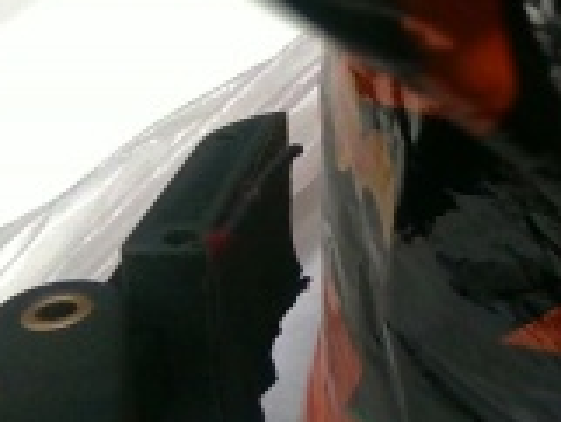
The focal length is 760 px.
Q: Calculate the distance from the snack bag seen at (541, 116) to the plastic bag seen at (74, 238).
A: ~25.2 cm
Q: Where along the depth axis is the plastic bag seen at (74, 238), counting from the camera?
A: ~29.3 cm
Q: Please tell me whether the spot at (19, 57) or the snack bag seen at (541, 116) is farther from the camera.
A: The spot at (19, 57)
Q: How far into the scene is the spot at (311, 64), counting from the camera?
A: ~33.2 cm
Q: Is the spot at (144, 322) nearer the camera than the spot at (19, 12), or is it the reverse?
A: The spot at (144, 322)
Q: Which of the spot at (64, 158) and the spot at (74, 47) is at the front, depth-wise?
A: The spot at (64, 158)
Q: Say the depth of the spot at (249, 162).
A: ~9.3 cm
